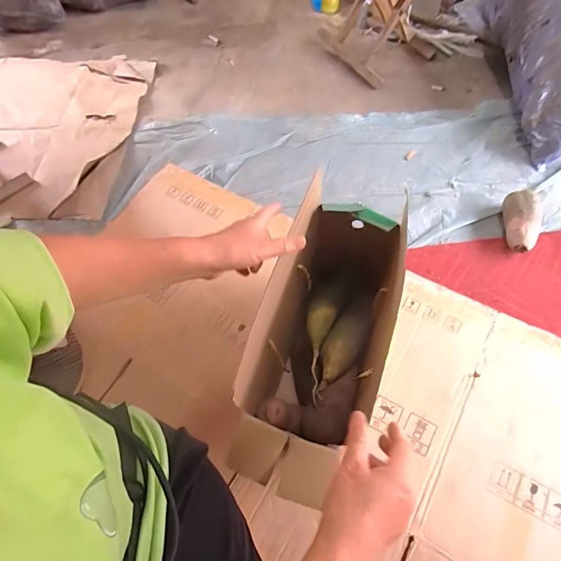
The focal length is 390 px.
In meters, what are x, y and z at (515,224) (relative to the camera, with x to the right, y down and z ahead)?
(0.537, -0.127, 0.871)

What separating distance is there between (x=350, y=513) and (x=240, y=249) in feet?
0.905

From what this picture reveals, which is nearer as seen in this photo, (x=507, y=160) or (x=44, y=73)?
(x=507, y=160)

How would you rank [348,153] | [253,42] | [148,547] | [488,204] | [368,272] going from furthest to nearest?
1. [253,42]
2. [348,153]
3. [488,204]
4. [368,272]
5. [148,547]

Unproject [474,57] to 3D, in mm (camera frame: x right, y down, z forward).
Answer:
(636, -728, 1274)

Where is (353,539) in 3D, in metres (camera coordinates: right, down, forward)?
(0.055, 0.193, 0.283)

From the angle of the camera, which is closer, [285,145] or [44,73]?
[285,145]

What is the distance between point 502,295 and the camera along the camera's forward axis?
84.4cm

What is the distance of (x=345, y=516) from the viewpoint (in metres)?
0.297

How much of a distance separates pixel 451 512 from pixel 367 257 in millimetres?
478

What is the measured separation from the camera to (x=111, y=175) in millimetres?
1140

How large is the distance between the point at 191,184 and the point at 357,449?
0.886 m

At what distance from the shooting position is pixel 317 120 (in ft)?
3.800

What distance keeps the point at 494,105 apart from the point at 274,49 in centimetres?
74.7

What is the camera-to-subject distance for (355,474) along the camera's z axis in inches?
12.67

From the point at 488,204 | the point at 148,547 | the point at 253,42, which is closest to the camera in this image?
the point at 148,547

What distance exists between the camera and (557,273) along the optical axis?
0.864 metres

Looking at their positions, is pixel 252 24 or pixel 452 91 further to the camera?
pixel 252 24

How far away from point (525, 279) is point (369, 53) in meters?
0.871

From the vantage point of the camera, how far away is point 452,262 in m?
0.898

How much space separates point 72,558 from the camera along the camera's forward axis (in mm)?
204

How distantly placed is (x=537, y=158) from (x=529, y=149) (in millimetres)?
52

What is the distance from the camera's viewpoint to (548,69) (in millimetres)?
991
